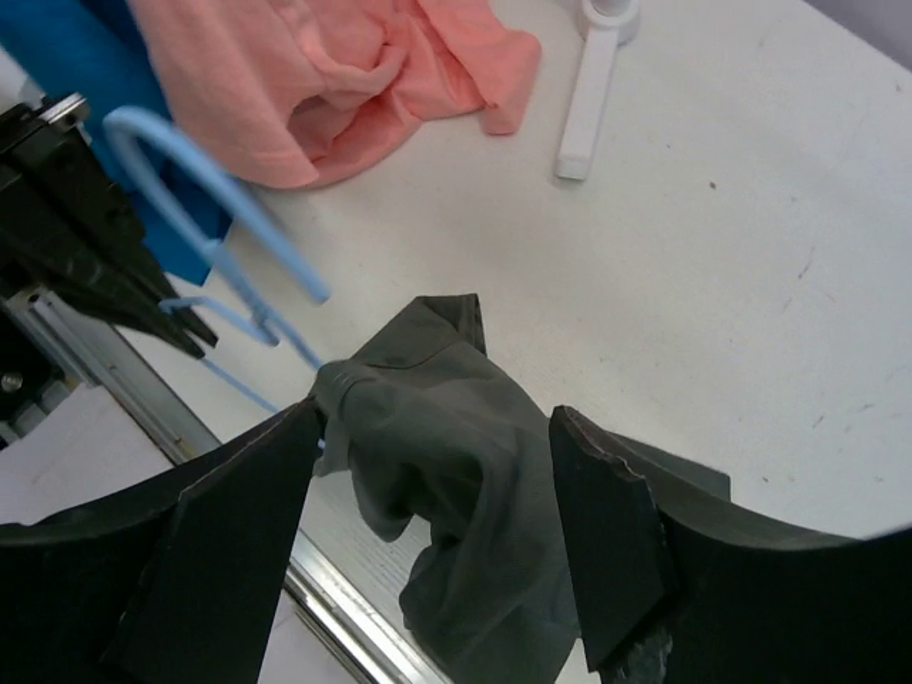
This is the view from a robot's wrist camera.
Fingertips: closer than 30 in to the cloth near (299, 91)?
yes
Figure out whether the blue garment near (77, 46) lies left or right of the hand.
left
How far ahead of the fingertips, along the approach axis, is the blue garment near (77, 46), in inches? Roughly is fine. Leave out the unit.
10
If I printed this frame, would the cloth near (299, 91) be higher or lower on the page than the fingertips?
higher
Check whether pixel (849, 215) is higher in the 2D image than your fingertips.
yes
